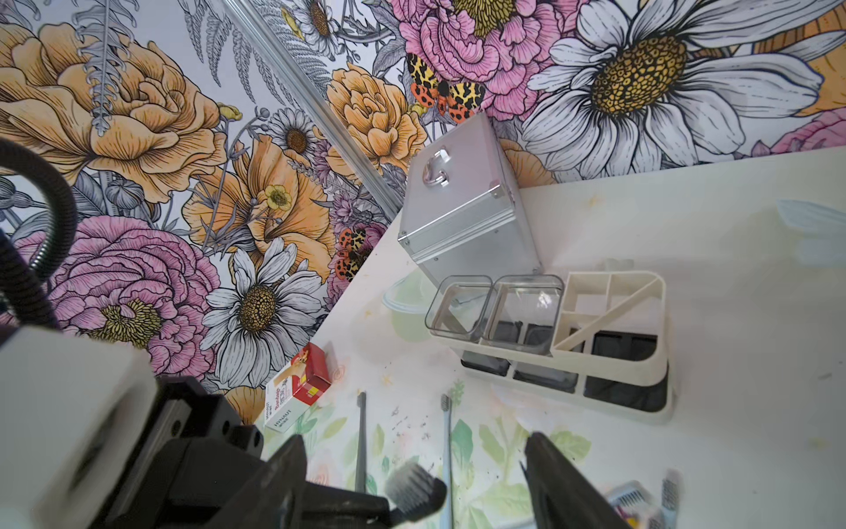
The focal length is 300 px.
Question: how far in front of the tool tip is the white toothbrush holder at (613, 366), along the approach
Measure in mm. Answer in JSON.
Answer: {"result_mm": 114}

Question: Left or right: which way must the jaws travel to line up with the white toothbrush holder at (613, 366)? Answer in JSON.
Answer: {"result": "right"}

